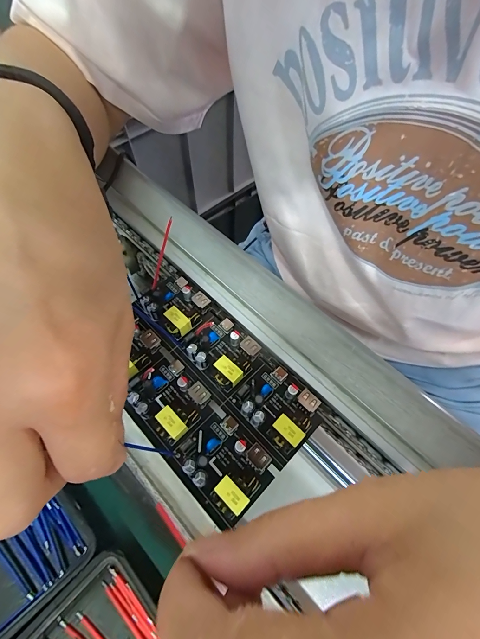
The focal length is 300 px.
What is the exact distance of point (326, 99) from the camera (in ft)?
0.595

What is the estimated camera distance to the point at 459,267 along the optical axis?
0.610ft

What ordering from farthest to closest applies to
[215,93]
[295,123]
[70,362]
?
[215,93] > [295,123] > [70,362]

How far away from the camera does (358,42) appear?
16.6 cm

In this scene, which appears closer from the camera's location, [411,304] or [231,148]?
[411,304]

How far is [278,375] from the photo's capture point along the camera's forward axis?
20.1cm

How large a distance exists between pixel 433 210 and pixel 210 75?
20.7 centimetres

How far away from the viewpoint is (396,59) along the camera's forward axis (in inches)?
6.48

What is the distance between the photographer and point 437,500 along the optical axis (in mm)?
77

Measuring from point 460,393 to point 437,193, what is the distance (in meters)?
0.267

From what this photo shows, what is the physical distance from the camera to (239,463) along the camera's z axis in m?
0.175

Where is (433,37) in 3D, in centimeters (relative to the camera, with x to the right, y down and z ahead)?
(9.6, -14.0, 14.8)

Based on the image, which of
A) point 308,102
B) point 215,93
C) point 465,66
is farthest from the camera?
point 215,93

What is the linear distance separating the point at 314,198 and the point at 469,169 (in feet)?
0.367

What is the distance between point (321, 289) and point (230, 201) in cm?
60.6

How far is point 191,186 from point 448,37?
60.8 cm

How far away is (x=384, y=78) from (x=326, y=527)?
0.223 metres

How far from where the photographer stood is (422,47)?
0.506 ft

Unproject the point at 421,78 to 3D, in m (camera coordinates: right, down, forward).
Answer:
(0.101, -0.134, 0.165)

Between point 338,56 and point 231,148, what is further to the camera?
point 231,148

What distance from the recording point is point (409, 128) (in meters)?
0.178

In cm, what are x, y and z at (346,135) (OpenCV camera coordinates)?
(6.8, -11.7, 19.0)

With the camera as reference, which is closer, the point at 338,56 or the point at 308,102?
the point at 338,56
